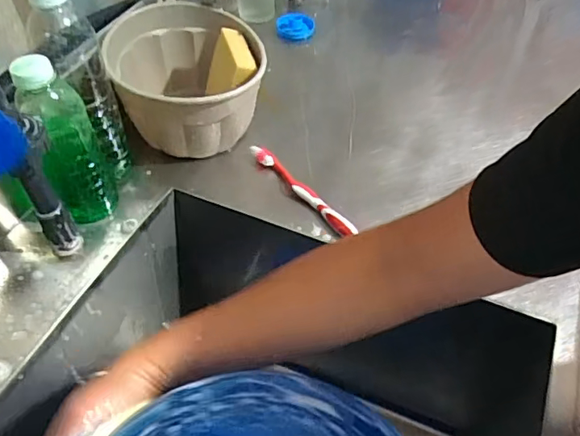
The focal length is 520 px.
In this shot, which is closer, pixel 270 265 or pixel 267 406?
pixel 267 406

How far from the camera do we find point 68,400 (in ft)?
1.235

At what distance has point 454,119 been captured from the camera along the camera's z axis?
670mm

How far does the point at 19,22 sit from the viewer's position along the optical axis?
2.111 feet

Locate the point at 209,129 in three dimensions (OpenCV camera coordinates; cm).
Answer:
(-8.6, -9.5, 56.6)

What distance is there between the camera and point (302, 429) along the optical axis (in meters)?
0.309

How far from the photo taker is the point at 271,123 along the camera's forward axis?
0.641 meters

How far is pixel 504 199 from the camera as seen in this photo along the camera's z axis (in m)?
0.320

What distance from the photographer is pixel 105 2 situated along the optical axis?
680 millimetres

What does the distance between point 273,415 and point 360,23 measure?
86.0 centimetres

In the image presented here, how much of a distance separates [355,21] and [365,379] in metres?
0.657

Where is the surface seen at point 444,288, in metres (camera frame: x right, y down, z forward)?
(0.116, 0.053, 0.378)

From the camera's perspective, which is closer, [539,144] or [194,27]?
[539,144]

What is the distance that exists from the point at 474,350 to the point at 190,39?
1.662 feet

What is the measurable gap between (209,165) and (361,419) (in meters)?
0.373

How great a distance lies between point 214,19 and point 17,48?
0.788ft

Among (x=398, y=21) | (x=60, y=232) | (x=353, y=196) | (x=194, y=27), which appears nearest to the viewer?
(x=60, y=232)

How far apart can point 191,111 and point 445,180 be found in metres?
0.293

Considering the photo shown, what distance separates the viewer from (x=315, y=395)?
0.341 m

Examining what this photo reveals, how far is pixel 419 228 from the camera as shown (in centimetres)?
39.0

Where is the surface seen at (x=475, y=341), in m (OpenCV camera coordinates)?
(0.218, 0.145, 0.589)

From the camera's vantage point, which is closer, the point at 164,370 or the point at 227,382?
the point at 227,382

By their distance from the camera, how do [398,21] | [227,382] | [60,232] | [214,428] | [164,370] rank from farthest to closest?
[398,21] → [60,232] → [164,370] → [227,382] → [214,428]
